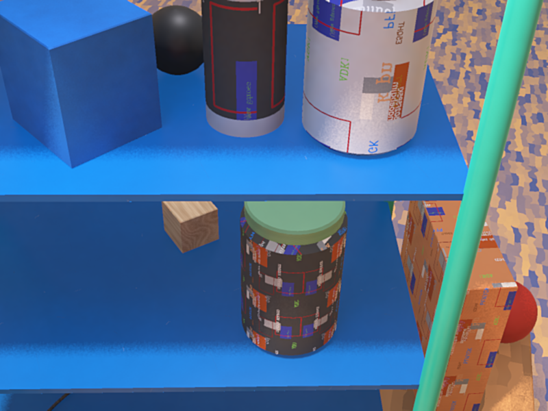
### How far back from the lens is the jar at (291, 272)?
roughly 593 mm

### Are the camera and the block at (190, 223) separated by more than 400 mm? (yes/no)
yes

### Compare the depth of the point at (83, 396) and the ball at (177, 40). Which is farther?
the point at (83, 396)

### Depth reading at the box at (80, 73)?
roughly 489 mm

